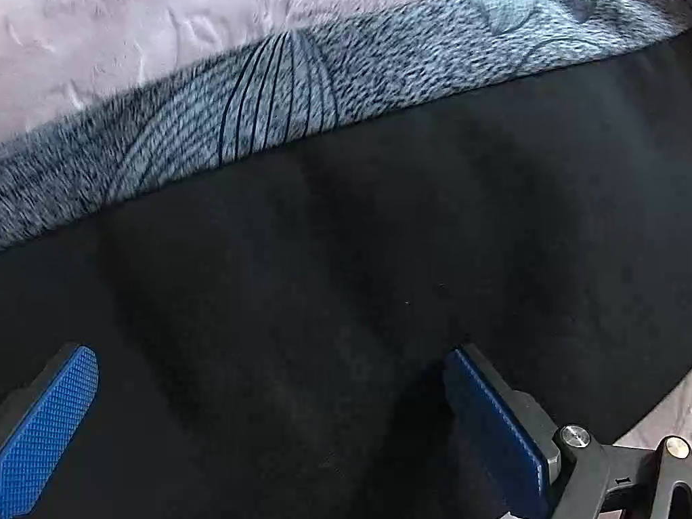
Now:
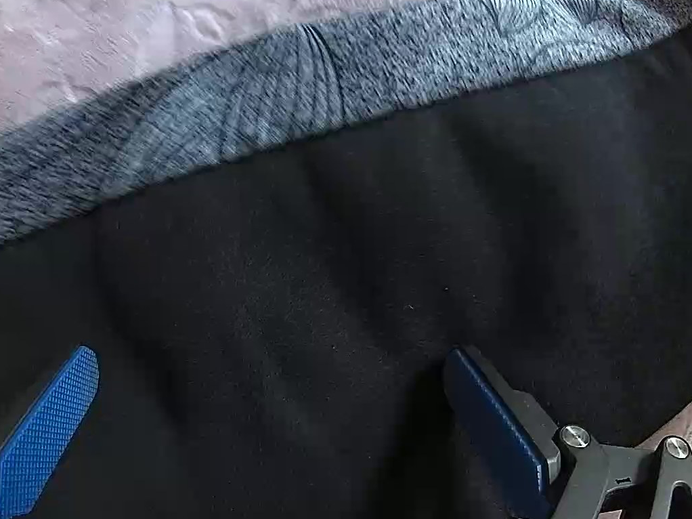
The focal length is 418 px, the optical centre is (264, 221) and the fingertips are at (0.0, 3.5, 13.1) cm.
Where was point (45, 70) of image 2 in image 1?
[51, 78]
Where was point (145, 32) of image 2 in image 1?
[146, 40]
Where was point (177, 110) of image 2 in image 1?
[178, 115]
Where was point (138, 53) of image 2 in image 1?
[140, 60]
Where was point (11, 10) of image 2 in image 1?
[17, 19]
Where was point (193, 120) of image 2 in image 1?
[194, 124]
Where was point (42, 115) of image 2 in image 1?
[50, 121]
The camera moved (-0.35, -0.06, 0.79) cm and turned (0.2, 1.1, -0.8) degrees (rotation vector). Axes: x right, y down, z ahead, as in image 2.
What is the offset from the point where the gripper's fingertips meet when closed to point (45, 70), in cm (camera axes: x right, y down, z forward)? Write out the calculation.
Match in image 1: (51, 78)
Lens distortion: too large to triangulate
Estimated depth ≈ 14.7 cm
Right of the camera ≈ -9.1 cm
Down from the camera ≈ -6.2 cm
From the fingertips = (right, down, depth) − fingertips = (-9.1, -6.2, 14.7) − (0.0, 3.5, 13.1) = (-9.1, -9.7, 1.6) cm
Would the fingertips close on that exact spot? no
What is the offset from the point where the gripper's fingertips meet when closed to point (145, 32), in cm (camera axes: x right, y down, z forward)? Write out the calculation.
Match in image 1: (146, 40)
Lens distortion: too large to triangulate
Estimated depth ≈ 14.5 cm
Right of the camera ≈ -4.6 cm
Down from the camera ≈ -7.3 cm
From the fingertips = (right, down, depth) − fingertips = (-4.6, -7.3, 14.5) − (0.0, 3.5, 13.1) = (-4.6, -10.8, 1.4) cm
Would the fingertips close on that exact spot? no
